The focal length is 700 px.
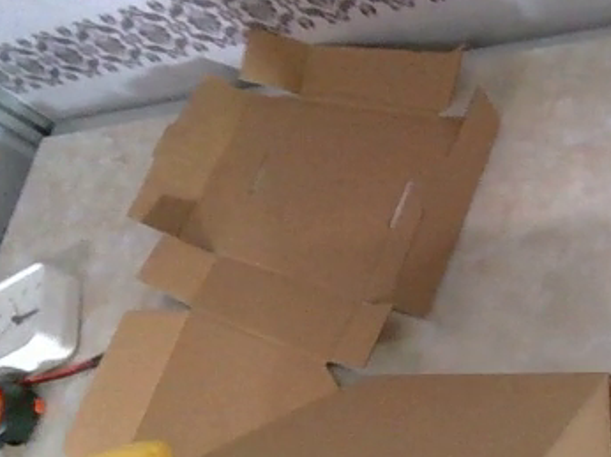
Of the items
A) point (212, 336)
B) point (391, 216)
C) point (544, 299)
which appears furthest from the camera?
point (212, 336)

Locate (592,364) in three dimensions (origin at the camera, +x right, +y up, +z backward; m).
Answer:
(0.164, -0.078, -0.382)

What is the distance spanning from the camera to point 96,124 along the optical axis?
77.5 centimetres

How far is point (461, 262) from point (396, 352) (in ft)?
0.242

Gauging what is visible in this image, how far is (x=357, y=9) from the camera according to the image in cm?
54.9

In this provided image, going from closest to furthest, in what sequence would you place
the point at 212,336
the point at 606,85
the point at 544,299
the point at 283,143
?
the point at 544,299 → the point at 606,85 → the point at 212,336 → the point at 283,143

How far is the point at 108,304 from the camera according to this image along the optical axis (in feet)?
2.102

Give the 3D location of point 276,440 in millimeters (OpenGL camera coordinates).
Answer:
(-12, -91, -305)

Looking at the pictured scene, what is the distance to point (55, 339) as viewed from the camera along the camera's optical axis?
625 millimetres

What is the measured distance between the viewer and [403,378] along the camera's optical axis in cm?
39.5

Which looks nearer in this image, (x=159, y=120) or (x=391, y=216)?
(x=391, y=216)

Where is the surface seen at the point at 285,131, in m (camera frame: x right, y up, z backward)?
(-0.016, 0.083, -0.602)

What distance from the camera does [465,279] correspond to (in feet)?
1.477

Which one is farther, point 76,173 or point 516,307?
point 76,173

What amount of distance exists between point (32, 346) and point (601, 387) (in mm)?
481

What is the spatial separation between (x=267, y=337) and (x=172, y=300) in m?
0.115

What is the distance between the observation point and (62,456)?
1.952 ft

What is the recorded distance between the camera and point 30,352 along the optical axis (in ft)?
2.054

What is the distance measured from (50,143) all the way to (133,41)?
203 millimetres

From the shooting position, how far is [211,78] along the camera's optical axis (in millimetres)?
645

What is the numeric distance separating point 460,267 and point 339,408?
15.4cm

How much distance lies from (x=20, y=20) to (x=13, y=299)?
0.258 m

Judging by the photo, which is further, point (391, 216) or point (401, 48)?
point (401, 48)
